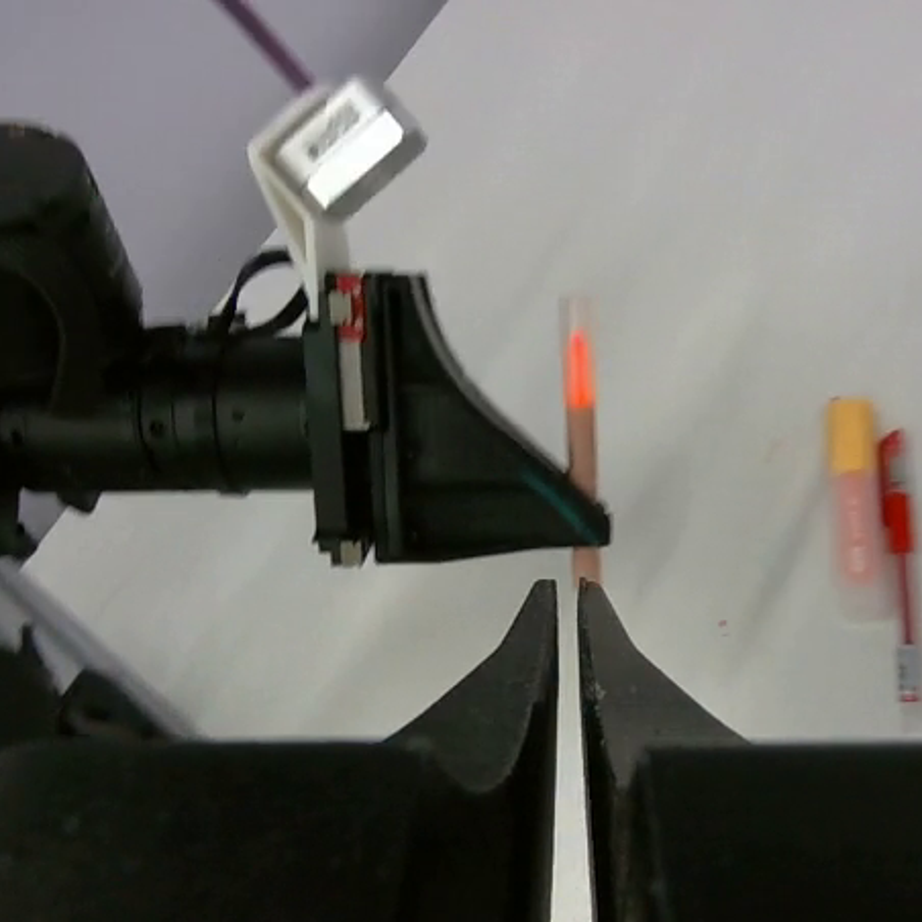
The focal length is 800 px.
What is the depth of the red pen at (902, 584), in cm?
39.4
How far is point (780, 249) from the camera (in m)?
0.488
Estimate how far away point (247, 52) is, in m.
0.702
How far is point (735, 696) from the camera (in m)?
0.381
